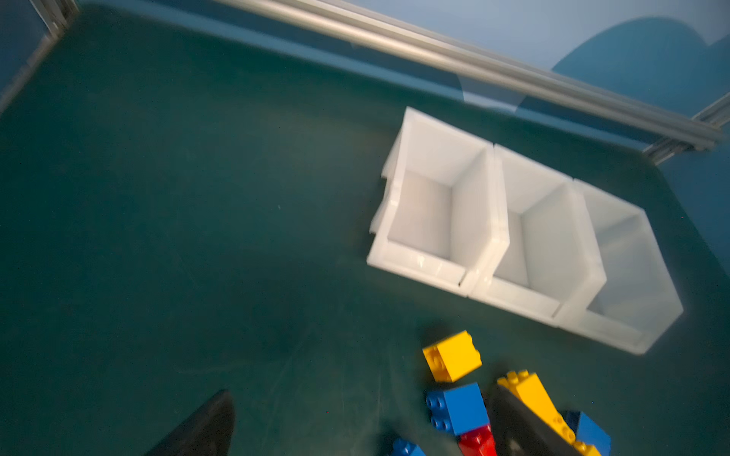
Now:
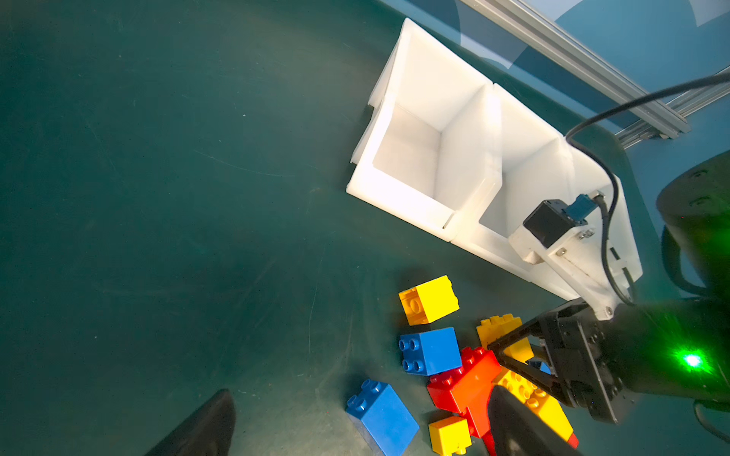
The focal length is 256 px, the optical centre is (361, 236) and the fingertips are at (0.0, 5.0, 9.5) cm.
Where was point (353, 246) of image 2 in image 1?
[377, 310]
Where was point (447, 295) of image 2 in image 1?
[468, 352]
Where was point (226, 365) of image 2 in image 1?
[274, 430]
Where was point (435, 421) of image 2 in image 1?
out of view
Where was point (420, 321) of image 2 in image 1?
[444, 379]
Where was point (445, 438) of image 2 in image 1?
out of view
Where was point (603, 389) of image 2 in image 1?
out of view
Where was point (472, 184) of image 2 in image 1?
[481, 244]
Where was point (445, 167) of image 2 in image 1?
[457, 225]
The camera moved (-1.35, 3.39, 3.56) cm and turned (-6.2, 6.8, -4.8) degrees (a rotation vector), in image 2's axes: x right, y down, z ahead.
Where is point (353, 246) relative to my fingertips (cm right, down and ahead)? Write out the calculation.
Same point in image 1: (377, 310)
Lens distortion: small, but non-square pixels can throw off triangulation
Depth: about 24.1 cm
Right of the camera = (x - centre x) * depth / focal length = (353 - 361) * 24.1 / 256 = -0.8 cm
Down from the camera = (y - centre y) * depth / focal length = (246 - 236) * 24.1 / 256 = 0.9 cm
From the fingertips = (right, down, depth) - fingertips = (-0.8, 0.9, 24.1) - (0.0, 5.0, 9.5) = (-0.8, -4.1, 14.6) cm
Is that point where the fingertips would close? no
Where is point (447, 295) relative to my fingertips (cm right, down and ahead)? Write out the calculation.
Same point in image 1: (468, 352)
Lens distortion: small, but non-square pixels can throw off triangulation
Depth: about 23.4 cm
Right of the camera: about 7.8 cm
Down from the camera: about 5.1 cm
From the fingertips = (right, down, depth) - fingertips = (7.8, 5.1, 23.4) - (0.0, 5.0, 9.5) = (7.8, 0.1, 13.9) cm
Is that point where the fingertips would close? no
